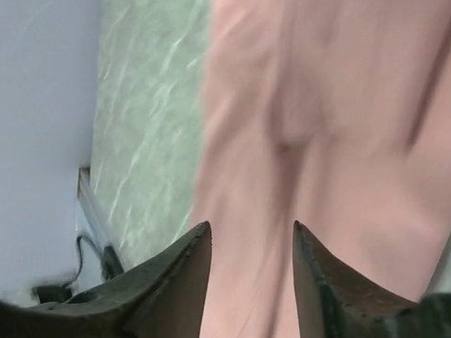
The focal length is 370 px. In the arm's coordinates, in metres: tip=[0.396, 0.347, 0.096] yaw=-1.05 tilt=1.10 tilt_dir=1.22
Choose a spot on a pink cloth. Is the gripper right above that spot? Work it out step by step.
Pink cloth: pixel (356, 76)
Where the gripper would land: (364, 210)
Error right in the image ≈ -0.011 m
Error up in the image ≈ 0.072 m
Image right, in the arm's axes = (cos(yaw), sin(yaw)) = (cos(-1.05), sin(-1.05)) = (0.498, -0.867)
Image up, in the arm's axes = (-sin(yaw), cos(yaw)) = (0.867, 0.498)
Move = error right · image right + error up · image up = -0.011 · (0.498, -0.867) + 0.072 · (0.867, 0.498) = (0.057, 0.045) m
New position = tip + move = (0.396, 0.347) + (0.057, 0.045) = (0.453, 0.392) m
Distance to move = √(0.057² + 0.045²) = 0.073 m
Lined up (within 0.02 m)? 0.073 ≥ 0.02, so no
